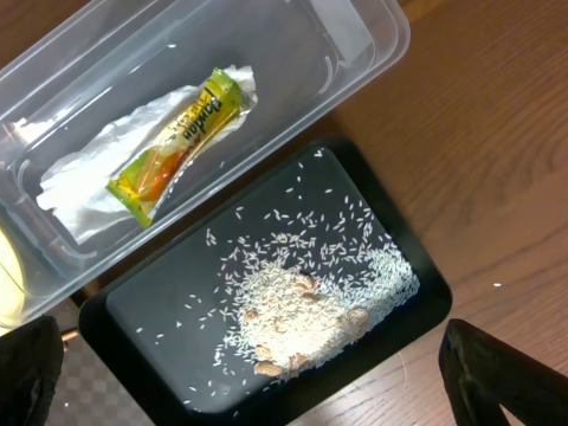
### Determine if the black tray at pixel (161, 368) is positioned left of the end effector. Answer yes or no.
Yes

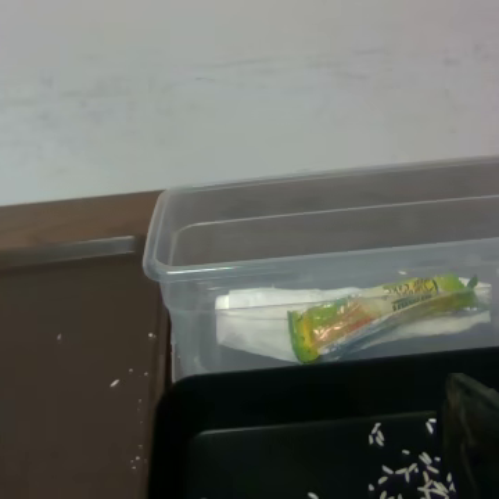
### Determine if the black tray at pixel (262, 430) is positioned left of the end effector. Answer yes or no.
No

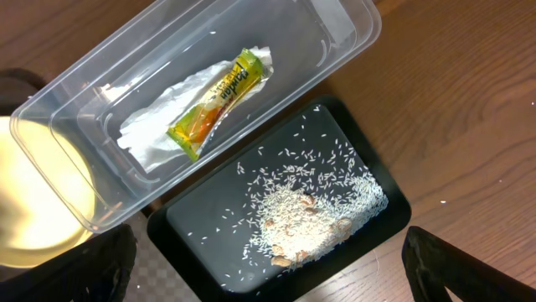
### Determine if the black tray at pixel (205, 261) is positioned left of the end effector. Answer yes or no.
Yes

